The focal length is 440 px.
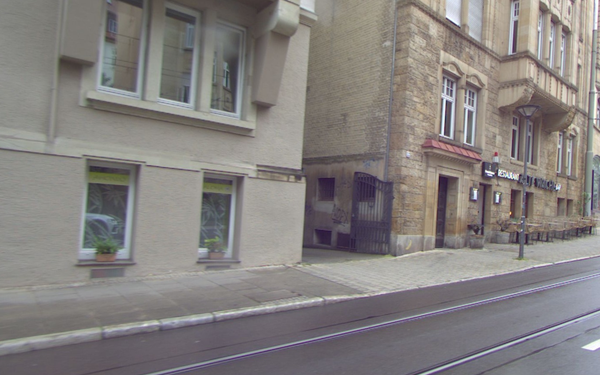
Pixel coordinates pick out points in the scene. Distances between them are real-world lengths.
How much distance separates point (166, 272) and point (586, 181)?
21981 millimetres

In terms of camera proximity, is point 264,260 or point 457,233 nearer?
point 264,260

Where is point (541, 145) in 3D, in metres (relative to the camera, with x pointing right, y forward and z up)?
(10.86, 18.62, 1.84)

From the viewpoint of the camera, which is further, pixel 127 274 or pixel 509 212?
pixel 509 212

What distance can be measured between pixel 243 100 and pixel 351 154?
5.01 m

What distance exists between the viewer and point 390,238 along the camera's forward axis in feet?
39.4

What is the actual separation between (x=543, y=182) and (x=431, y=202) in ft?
29.8

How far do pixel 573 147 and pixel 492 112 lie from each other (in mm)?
9271

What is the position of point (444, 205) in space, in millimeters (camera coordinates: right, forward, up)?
(4841, 14202, -562)

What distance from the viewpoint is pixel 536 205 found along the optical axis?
722 inches

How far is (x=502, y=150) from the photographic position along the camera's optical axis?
53.0ft

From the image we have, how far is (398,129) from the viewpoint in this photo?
12.1 m

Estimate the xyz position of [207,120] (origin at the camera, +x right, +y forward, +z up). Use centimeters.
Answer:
(-181, 902, 128)

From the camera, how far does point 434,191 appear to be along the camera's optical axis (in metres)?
13.3

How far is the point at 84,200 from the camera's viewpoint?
8.46 metres

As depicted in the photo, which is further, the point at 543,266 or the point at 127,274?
the point at 543,266

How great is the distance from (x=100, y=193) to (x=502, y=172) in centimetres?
1367

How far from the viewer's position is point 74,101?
7809 mm

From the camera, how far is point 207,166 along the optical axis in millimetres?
8920

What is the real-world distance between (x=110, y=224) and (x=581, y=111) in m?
23.4

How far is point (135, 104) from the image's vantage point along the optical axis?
8300mm

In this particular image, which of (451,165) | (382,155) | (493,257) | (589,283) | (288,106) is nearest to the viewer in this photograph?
(589,283)

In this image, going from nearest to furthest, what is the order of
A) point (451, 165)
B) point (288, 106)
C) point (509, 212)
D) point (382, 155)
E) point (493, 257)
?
1. point (288, 106)
2. point (493, 257)
3. point (382, 155)
4. point (451, 165)
5. point (509, 212)
